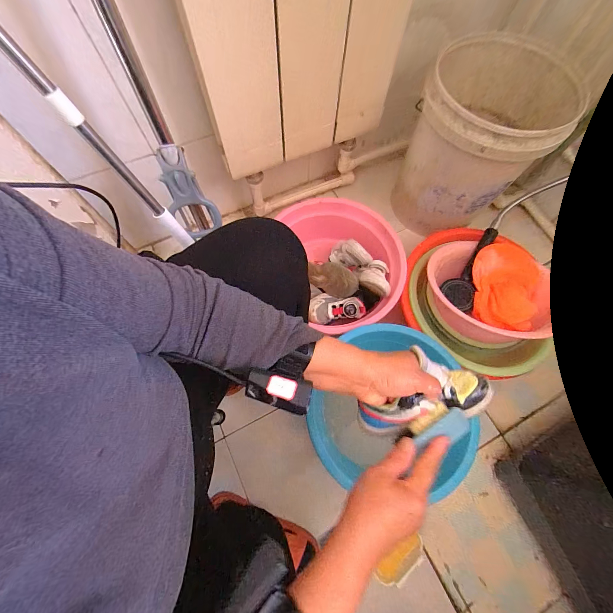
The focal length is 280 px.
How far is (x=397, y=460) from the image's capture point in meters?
0.31

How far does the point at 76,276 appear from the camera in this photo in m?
0.18

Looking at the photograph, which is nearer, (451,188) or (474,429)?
(474,429)

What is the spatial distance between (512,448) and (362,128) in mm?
859

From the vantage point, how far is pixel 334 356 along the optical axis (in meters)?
0.32

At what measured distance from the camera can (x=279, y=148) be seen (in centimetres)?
65.0

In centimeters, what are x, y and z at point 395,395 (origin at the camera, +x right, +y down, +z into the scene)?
(10.3, 10.2, 32.1)

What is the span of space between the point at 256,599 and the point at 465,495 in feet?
1.99

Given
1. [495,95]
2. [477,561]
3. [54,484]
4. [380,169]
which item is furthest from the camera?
[380,169]

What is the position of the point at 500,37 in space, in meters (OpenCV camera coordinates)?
(0.427, -0.593, 0.613)

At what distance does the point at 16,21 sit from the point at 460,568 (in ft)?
4.01

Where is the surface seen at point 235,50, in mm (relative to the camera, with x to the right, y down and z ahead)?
(-168, -603, 657)

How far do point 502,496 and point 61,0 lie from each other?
118.0 centimetres

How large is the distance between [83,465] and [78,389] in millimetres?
50

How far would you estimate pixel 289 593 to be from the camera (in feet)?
0.79

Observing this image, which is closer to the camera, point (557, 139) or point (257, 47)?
point (557, 139)

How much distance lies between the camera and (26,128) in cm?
48.7

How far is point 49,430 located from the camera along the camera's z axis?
160mm

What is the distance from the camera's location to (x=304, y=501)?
65.7cm

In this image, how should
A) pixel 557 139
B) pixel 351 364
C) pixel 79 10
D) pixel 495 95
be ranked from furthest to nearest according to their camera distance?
1. pixel 495 95
2. pixel 557 139
3. pixel 79 10
4. pixel 351 364

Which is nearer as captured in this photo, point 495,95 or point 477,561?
point 477,561

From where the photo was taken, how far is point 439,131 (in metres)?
0.59

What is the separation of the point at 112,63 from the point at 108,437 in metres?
0.60
